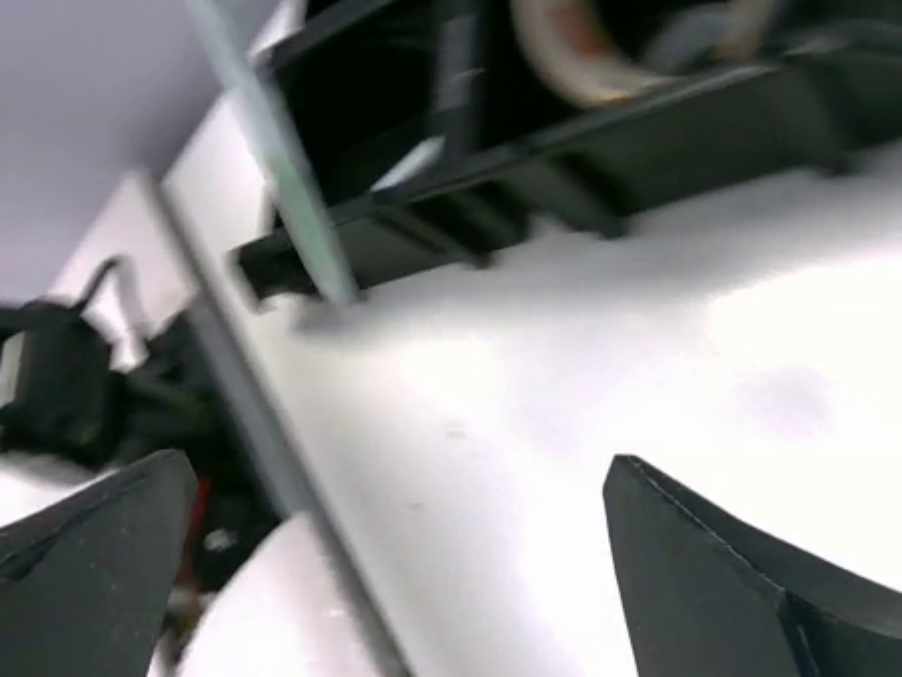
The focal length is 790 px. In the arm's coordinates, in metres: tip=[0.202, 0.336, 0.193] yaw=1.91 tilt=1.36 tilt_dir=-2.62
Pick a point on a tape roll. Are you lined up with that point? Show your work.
Tape roll: pixel (563, 38)
Going straight down, the gripper lands at: (732, 584)
Gap right in the image ~ -0.007 m
Gap up in the image ~ 0.199 m
Image right, in the arm's axes = (cos(yaw), sin(yaw)) = (cos(1.91), sin(1.91)) = (-0.333, 0.943)
Image up, in the arm's axes = (-sin(yaw), cos(yaw)) = (-0.943, -0.333)
Move = gap right * image right + gap up * image up = -0.007 * (-0.333, 0.943) + 0.199 * (-0.943, -0.333) = (-0.185, -0.073) m
New position = tip + move = (0.202, 0.336) + (-0.185, -0.073) = (0.017, 0.263) m
Distance to move = sqrt((-0.185)**2 + (-0.073)**2) = 0.199 m
Lined up (within 0.02 m)? 0.199 >= 0.02, so no
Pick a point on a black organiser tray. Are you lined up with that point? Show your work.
Black organiser tray: pixel (404, 62)
Going straight down, the gripper lands at: (732, 584)
Gap right in the image ~ -0.109 m
Gap up in the image ~ 0.269 m
Image right, in the arm's axes = (cos(yaw), sin(yaw)) = (cos(1.91), sin(1.91)) = (-0.333, 0.943)
Image up, in the arm's axes = (-sin(yaw), cos(yaw)) = (-0.943, -0.333)
Move = gap right * image right + gap up * image up = -0.109 * (-0.333, 0.943) + 0.269 * (-0.943, -0.333) = (-0.217, -0.192) m
New position = tip + move = (0.202, 0.336) + (-0.217, -0.192) = (-0.015, 0.144) m
Distance to move = sqrt((-0.217)**2 + (-0.192)**2) = 0.290 m
Lined up (within 0.02 m)? 0.290 >= 0.02, so no
